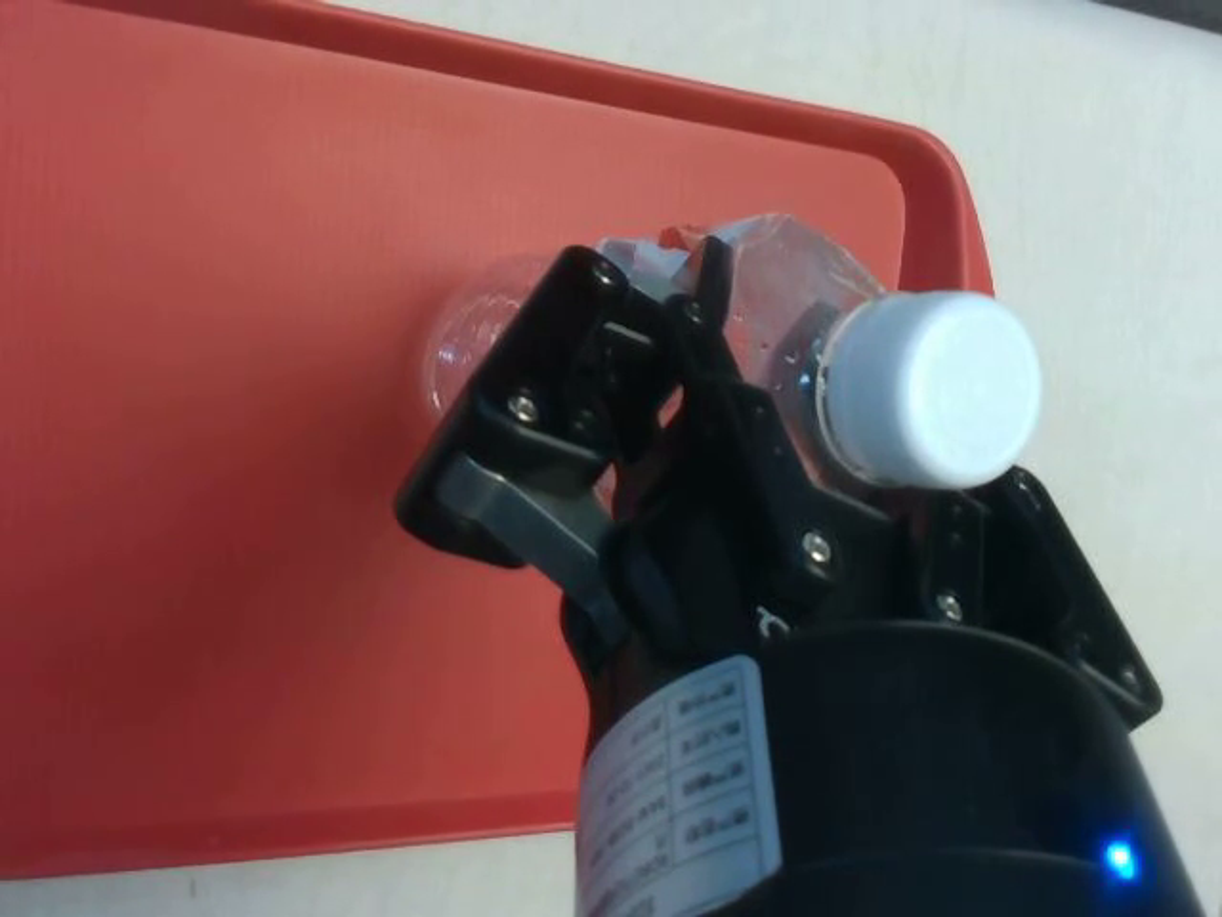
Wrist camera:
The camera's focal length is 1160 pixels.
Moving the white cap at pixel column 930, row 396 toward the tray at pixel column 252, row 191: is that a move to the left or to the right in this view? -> left
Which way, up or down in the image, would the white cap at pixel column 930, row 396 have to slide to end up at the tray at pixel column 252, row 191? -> up
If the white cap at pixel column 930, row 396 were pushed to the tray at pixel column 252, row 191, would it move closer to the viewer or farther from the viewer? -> farther
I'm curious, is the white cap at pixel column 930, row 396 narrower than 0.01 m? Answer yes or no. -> no
